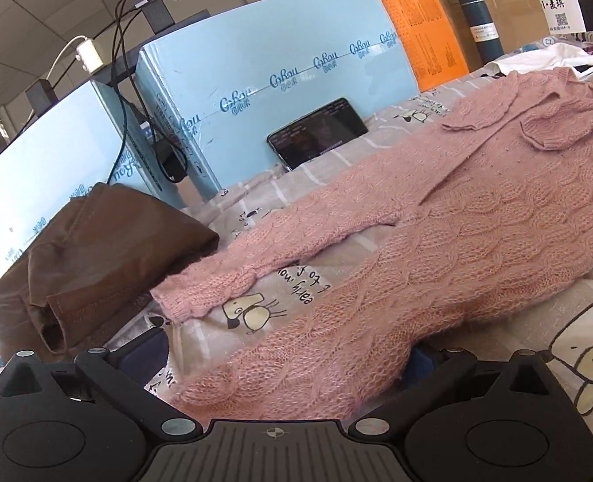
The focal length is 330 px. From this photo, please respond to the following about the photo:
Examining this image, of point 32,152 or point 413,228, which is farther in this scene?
point 32,152

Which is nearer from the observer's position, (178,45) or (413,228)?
(413,228)

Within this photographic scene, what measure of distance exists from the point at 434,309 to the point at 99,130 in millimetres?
446

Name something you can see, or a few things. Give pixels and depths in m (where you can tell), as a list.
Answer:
- orange sheet (422, 29): 0.603 m
- blue flask (477, 24): 0.558 m
- brown garment (99, 255): 0.295 m
- blue foam boards (285, 91): 0.467 m
- pink cable-knit sweater (431, 228)
- phone (316, 133): 0.484 m

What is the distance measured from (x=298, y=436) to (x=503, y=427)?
0.04 meters

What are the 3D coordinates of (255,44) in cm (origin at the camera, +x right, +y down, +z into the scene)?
(-5.6, -29.4, 43.0)

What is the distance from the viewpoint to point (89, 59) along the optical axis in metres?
0.39

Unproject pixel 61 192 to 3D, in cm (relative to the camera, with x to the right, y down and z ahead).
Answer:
(-33.7, -7.3, 38.6)

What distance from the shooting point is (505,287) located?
0.13 metres

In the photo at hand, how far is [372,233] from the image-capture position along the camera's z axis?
22.8 cm

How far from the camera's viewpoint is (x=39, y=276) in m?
0.26

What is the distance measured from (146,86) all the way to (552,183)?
1.684 feet

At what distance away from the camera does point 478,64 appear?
0.66 metres

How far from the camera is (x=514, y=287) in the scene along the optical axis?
12.6cm

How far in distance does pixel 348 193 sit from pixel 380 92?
14.24 inches

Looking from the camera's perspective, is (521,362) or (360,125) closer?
(521,362)

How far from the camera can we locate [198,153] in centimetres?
43.1

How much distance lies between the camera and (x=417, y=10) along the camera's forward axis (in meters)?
0.58
